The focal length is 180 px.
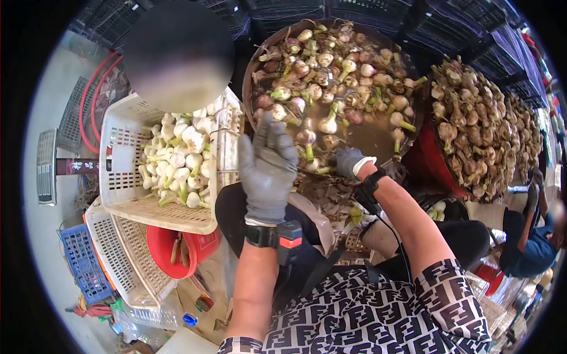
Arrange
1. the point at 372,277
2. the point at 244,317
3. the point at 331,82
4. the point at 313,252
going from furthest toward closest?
the point at 331,82
the point at 313,252
the point at 372,277
the point at 244,317

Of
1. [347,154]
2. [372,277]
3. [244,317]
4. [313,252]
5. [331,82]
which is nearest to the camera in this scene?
[244,317]

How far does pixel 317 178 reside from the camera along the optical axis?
616 mm

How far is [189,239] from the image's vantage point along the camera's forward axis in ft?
1.615

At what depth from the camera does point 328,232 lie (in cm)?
53.8

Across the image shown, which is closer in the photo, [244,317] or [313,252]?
[244,317]

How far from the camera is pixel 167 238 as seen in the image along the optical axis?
22.50 inches

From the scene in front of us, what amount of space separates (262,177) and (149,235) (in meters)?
0.625

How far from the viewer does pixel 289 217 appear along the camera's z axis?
359 mm

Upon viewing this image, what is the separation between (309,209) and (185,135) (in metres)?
0.441

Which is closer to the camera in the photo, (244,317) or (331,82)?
(244,317)

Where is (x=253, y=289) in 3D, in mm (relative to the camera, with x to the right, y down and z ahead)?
(-78, 188, 256)

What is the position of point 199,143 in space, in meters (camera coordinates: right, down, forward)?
(-0.254, -0.089, 0.404)

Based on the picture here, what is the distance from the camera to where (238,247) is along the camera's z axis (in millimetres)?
285

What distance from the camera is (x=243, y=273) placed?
0.265 metres

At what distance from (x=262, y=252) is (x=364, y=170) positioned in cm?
25.7

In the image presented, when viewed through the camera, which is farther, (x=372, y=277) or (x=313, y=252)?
(x=313, y=252)

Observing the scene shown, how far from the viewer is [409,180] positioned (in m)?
0.861

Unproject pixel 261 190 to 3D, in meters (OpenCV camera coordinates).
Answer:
(-0.055, 0.018, 0.256)

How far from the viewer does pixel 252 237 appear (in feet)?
0.850

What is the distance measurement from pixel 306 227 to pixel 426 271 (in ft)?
0.924

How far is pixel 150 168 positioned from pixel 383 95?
867mm

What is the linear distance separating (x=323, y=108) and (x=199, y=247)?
0.634 m
